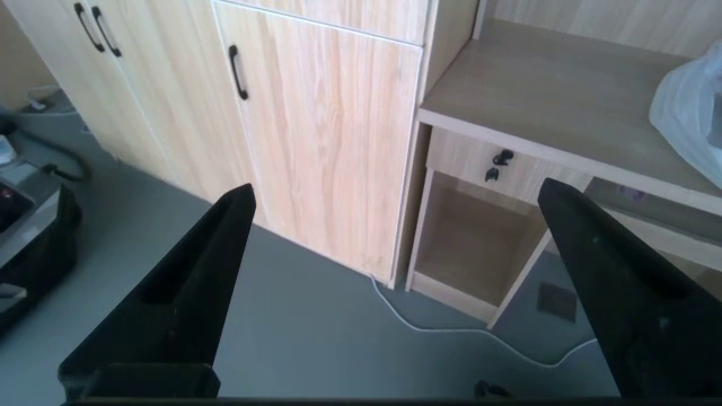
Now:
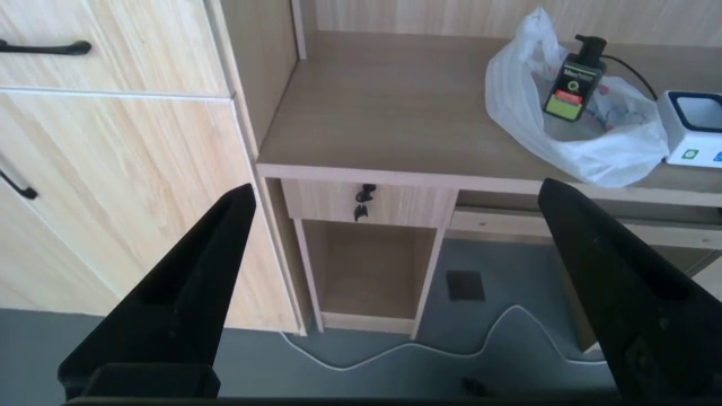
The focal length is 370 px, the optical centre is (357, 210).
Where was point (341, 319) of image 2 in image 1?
[429, 284]
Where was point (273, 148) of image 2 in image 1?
[435, 100]
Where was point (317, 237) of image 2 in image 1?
[435, 200]
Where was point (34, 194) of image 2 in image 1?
[246, 96]
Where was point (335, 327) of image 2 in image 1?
[420, 292]
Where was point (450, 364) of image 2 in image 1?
[520, 364]
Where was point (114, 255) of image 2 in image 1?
[275, 163]
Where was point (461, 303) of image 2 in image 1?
[549, 315]
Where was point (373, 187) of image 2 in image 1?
[511, 155]
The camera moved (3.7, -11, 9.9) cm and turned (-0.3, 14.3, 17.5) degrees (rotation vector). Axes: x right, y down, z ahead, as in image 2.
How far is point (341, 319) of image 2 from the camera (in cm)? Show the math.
In image 1: (429, 284)
Lens distortion: small
Without the rotation = (429, 284) rotated by (0.3, -14.3, -17.5) degrees = (355, 270)
Disparity in y = 270 - 319 = -49 px
Pixels from centre = 270 - 210 = 60 px
Depth = (focal length · move down - pixels from centre · move ahead) / disparity = (370 · (-11) - 60 · 9.9) / (-49) = (-4070 - 594) / (-49) = -4664 / (-49) = 95.2 cm
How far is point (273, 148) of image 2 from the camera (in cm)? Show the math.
In image 1: (435, 100)
Lens distortion: small
Without the rotation = (435, 100) rotated by (0.3, -14.3, -17.5) degrees = (306, 95)
Disparity in y = 95 - 148 = -53 px
Pixels from centre = 95 - 210 = -115 px
Depth = (focal length · move down - pixels from centre · move ahead) / disparity = (370 · (-11) - (-115) · 9.9) / (-53) = (-4070 - (-1138.5)) / (-53) = -2931.5 / (-53) = 55.3 cm
